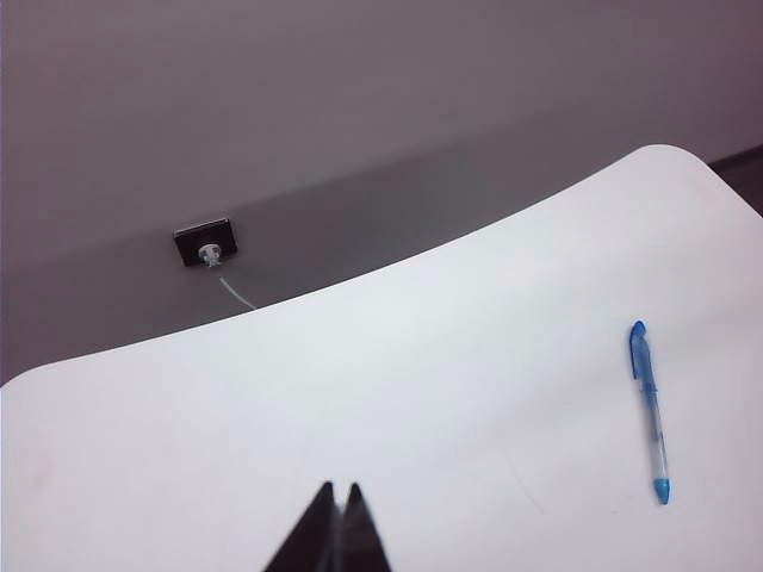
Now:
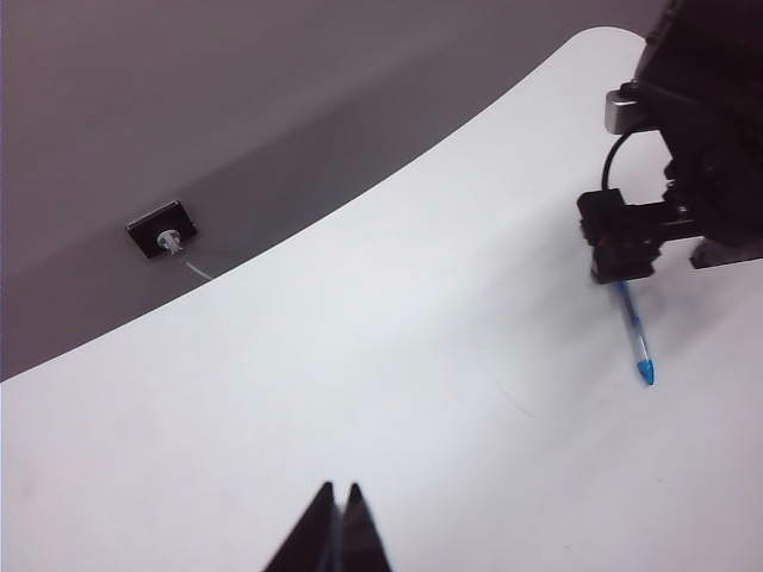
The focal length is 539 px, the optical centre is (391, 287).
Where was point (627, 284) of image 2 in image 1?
[655, 397]
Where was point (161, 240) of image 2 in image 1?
[202, 252]
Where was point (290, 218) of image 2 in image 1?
[327, 255]
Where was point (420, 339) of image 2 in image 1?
[443, 409]
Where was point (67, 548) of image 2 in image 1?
[62, 546]
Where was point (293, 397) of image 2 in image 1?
[310, 441]
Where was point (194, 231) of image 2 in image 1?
[235, 250]
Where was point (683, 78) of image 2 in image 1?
moved
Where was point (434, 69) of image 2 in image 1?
[493, 144]
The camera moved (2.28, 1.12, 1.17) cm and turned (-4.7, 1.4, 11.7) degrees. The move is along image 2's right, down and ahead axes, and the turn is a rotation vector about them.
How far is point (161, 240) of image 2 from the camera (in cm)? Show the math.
In image 1: (202, 252)
Lens distortion: small
With the camera's turn undone = (202, 252) rotated by (4.7, -1.4, -11.7) degrees = (178, 248)
Parallax in x = 178 - 161 = 17 px
Pixels from centre = 178 - 391 = -213 px
Depth = (focal length × move right - pixels from centre × move ahead) / parallax = (539 × 2.28 - (-213) × 1.17) / 17 = (1228.92 - (-249.21)) / 17 = 1478.13 / 17 = 86.9 cm
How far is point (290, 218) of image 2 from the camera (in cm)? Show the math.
In image 1: (327, 255)
Lens distortion: small
With the camera's turn undone = (327, 255) rotated by (4.7, -1.4, -11.7) degrees = (303, 226)
Parallax in x = 303 - 290 = 13 px
Pixels from centre = 303 - 391 = -88 px
Depth = (focal length × move right - pixels from centre × move ahead) / parallax = (539 × 2.28 - (-88) × 1.17) / 13 = (1228.92 - (-102.96)) / 13 = 1331.88 / 13 = 102.5 cm
